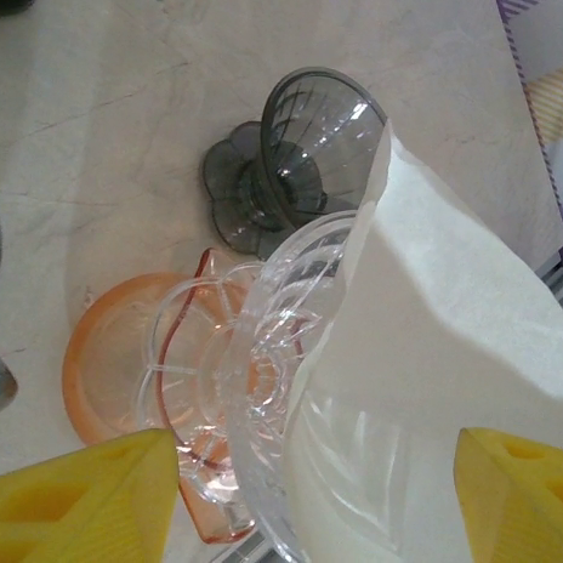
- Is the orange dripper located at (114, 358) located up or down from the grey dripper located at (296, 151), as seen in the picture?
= down
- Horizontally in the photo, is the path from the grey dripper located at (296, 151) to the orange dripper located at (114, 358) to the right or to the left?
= left
